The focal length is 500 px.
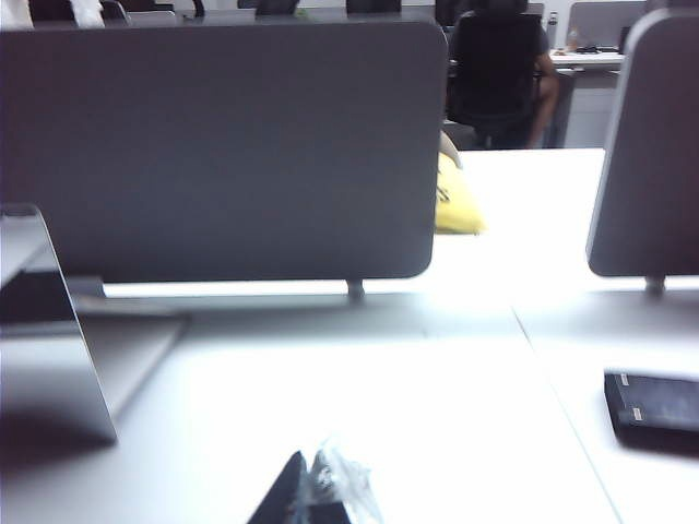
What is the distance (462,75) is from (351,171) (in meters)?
2.94

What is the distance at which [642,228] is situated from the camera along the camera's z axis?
642 millimetres

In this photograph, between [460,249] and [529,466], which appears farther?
[460,249]

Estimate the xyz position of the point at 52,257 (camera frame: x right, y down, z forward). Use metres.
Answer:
(-0.218, -0.002, 0.360)

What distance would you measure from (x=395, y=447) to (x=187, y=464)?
181 millimetres

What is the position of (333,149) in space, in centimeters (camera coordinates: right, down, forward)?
(-2.6, -13.3, 59.1)

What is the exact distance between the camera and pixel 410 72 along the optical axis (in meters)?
0.56

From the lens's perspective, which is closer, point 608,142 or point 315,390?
point 315,390

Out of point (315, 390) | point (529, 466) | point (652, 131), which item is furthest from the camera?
point (652, 131)

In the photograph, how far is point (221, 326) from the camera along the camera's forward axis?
61.9 centimetres

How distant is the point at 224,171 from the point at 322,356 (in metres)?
0.25

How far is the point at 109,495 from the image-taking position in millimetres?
402

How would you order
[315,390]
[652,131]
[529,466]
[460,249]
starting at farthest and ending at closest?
1. [460,249]
2. [652,131]
3. [315,390]
4. [529,466]

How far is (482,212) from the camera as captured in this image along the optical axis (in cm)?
87.5

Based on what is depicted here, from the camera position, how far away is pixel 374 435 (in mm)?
456

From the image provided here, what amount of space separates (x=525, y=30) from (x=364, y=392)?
3.20 meters

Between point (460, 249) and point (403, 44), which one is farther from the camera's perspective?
point (460, 249)

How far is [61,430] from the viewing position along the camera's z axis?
1.452 feet

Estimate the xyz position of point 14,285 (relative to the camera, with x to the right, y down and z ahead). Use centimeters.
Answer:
(-25.2, 1.9, 36.9)

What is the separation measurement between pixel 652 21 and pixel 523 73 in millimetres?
2950

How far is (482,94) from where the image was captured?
3284mm

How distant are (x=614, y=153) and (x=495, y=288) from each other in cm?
22.5

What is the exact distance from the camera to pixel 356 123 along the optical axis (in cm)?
58.0
